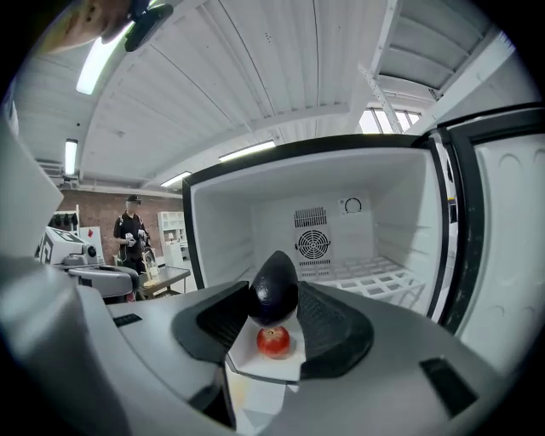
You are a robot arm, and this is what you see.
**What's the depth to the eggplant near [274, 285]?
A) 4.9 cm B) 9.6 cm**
B

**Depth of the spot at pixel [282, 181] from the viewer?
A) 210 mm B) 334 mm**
A

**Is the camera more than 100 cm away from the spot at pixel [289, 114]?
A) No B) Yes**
B

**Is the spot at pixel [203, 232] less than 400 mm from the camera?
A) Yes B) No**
A

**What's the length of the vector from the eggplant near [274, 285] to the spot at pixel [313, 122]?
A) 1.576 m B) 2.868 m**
B

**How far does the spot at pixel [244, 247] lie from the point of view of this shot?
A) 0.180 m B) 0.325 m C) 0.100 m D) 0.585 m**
B

